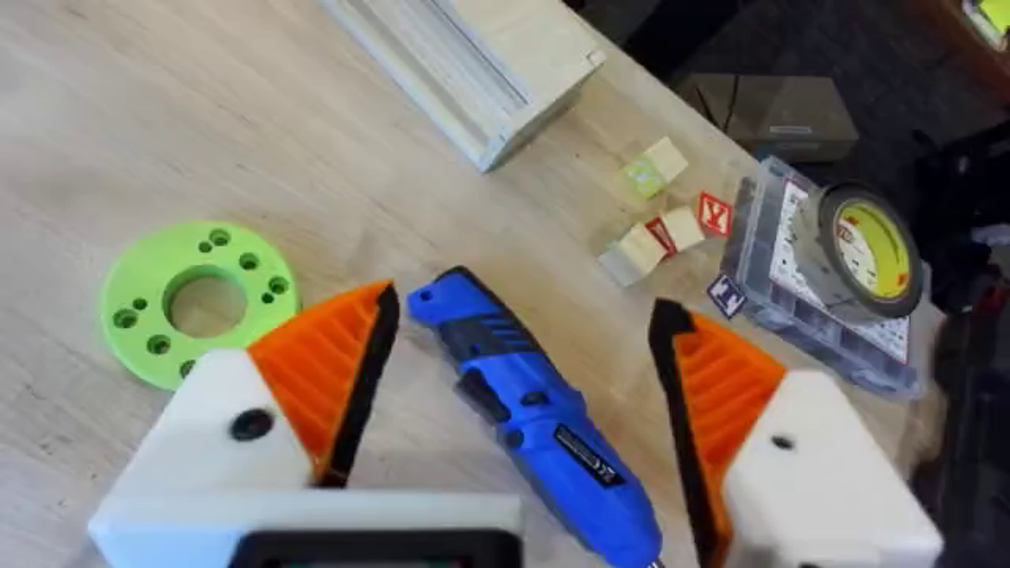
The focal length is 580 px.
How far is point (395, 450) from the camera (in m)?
0.321
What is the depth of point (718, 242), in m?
0.468
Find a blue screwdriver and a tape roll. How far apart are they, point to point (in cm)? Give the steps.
Blue screwdriver: pixel (537, 418), depth ≈ 31.5 cm
Tape roll: pixel (829, 261), depth ≈ 42.2 cm
Offset in the image plane ≈ 23.6 cm
Depth offset = 42.2 - 31.5 = 10.7 cm
Straight-line distance = sqrt(offset in the image plane^2 + depth offset^2) = sqrt(23.6^2 + 10.7^2) = 25.9 cm
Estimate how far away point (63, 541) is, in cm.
25.5
